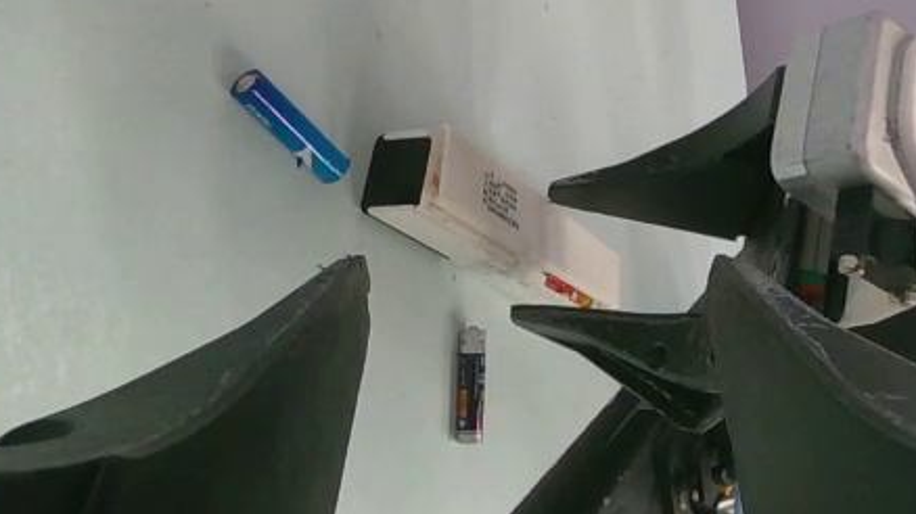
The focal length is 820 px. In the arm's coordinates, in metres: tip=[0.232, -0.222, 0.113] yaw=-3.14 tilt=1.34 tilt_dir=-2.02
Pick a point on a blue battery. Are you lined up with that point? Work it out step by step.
Blue battery: pixel (262, 99)
Spot straight below the gripper: (144, 268)
Error right in the picture ≈ 0.028 m
Error up in the picture ≈ 0.049 m
Picture right, in the arm's axes = (cos(yaw), sin(yaw)) = (cos(-3.14), sin(-3.14)) = (-1.000, -0.002)
Picture up, in the arm's axes = (-sin(yaw), cos(yaw)) = (0.002, -1.000)
Move = error right × picture right + error up × picture up = 0.028 × (-1.000, -0.002) + 0.049 × (0.002, -1.000) = (-0.028, -0.049) m
Goal = tip + move = (0.232, -0.222) + (-0.028, -0.049) = (0.204, -0.271) m
Length of the move = √((-0.028)² + (-0.049)²) = 0.056 m
Lined up (within 0.02 m)? 0.056 ≥ 0.02, so no
